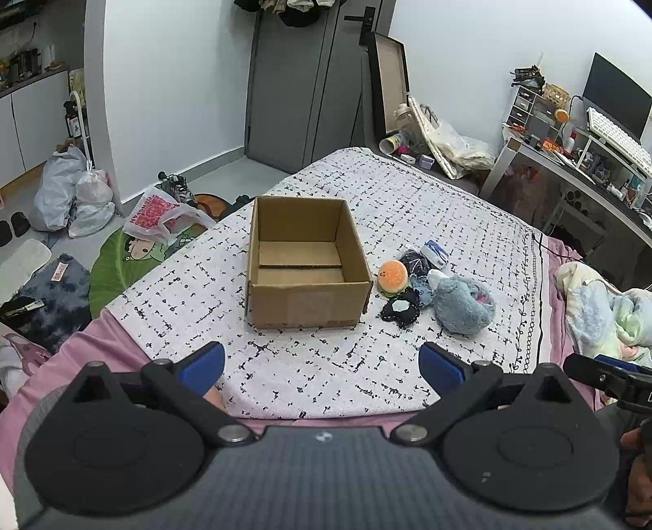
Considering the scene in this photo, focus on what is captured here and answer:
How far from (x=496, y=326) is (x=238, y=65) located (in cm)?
173.8

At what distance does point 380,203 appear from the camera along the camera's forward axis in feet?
2.326

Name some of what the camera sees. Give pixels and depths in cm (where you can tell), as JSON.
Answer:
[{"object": "desk", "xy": [549, 160], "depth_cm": 67.4}, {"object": "blue-white tissue pack", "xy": [436, 251], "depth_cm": 52.0}, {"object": "fluffy blue-grey plush", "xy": [463, 304], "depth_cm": 40.6}, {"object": "pale blanket", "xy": [611, 318]}, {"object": "black plush", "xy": [401, 312], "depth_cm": 43.8}, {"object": "orange burger plush", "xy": [393, 275], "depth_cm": 48.5}]

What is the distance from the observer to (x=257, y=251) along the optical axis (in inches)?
18.59

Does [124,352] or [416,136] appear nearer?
[124,352]

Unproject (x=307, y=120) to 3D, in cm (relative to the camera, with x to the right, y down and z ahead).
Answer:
(-8.2, -82.7, 150.9)

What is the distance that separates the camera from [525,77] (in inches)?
31.24

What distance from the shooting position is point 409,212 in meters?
0.705

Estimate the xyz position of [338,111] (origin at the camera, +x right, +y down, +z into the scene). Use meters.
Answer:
(0.081, -0.821, 1.397)

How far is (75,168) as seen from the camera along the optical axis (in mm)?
1004

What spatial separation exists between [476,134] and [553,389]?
1.362 m

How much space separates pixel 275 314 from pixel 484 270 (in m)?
0.430

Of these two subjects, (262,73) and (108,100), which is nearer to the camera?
(108,100)

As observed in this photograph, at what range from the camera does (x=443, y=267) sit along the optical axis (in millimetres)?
561

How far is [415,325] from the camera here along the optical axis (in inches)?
17.32

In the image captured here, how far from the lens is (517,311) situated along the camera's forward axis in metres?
0.491

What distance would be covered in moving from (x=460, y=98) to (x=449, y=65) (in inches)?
6.27
